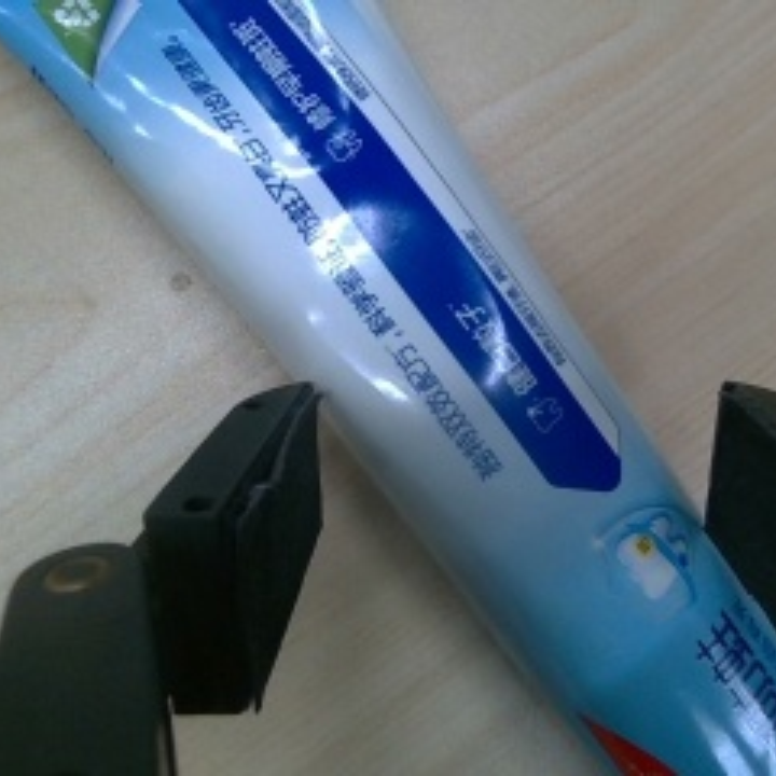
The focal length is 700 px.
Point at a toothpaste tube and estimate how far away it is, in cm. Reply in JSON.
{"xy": [257, 111], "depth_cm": 9.8}
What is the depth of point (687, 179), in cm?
13.9
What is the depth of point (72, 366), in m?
0.115
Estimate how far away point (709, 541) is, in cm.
9.0
